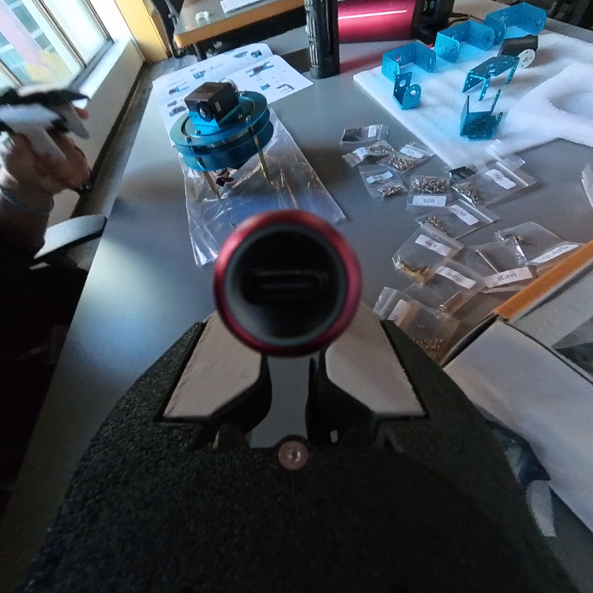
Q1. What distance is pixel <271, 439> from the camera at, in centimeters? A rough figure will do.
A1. 17 centimeters

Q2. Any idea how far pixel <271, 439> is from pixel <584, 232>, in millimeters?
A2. 299 millimeters

